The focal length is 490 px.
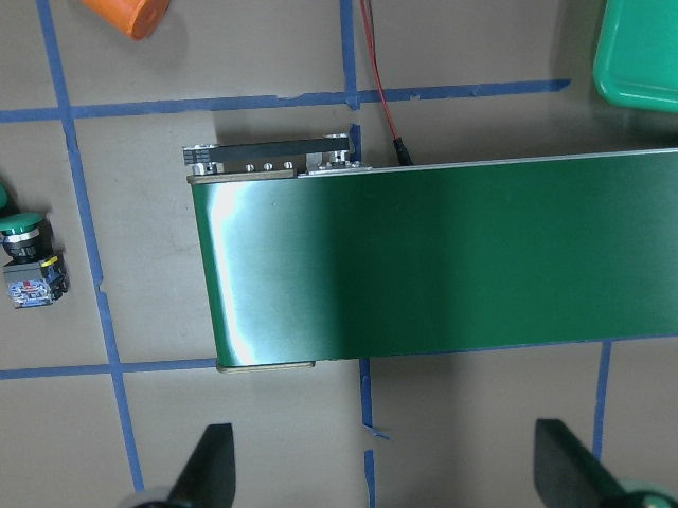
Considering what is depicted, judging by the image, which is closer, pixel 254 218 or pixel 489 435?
pixel 254 218

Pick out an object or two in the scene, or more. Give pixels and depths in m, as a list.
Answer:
- green button [22,227]: 0.403 m

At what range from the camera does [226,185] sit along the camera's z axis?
355 millimetres

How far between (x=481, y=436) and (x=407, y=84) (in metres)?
0.356

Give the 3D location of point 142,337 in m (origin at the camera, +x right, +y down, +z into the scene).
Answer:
(-0.188, 0.077, 0.464)

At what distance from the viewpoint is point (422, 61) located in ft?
1.328

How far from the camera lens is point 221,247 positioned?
36.7 centimetres

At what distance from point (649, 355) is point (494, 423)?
0.168 meters

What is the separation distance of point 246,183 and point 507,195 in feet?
0.630

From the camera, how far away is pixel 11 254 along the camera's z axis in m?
0.409

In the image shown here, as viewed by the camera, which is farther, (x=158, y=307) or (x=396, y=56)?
(x=158, y=307)

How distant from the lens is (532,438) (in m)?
0.510

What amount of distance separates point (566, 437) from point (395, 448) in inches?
16.03

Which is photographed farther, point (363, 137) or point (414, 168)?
point (363, 137)

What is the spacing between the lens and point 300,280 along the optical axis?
0.375 m

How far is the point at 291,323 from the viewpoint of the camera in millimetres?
383

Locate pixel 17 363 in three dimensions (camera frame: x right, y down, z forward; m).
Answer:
(-0.310, 0.103, 0.468)

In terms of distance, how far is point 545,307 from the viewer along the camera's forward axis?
388 mm
